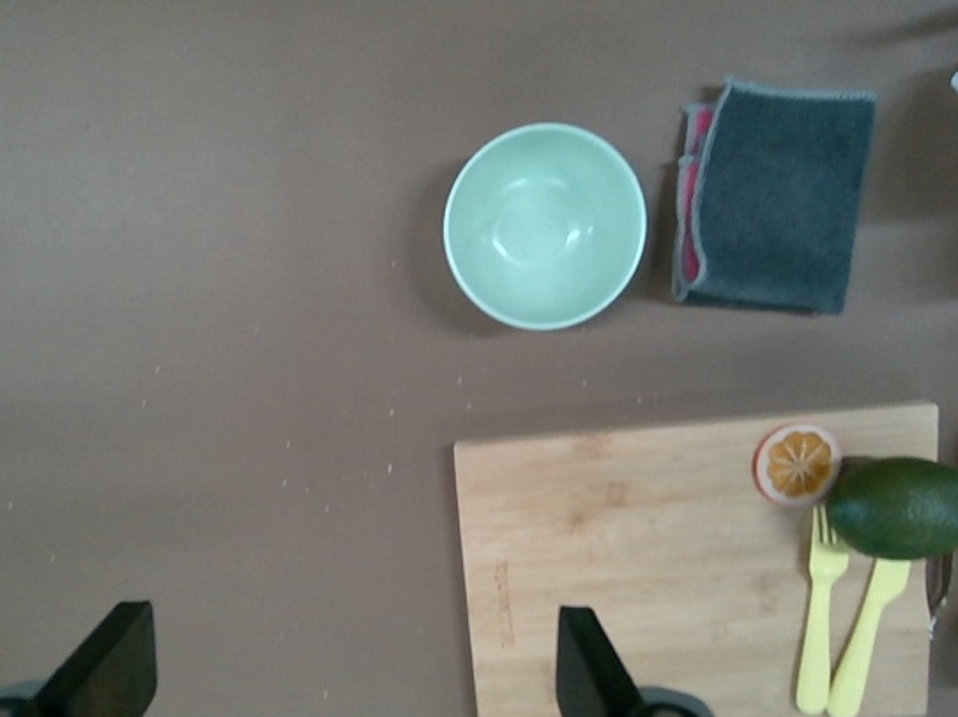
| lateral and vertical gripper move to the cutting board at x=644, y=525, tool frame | right by 17.9 centimeters, down by 8.2 centimeters |
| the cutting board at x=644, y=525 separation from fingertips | 36.3 centimeters |
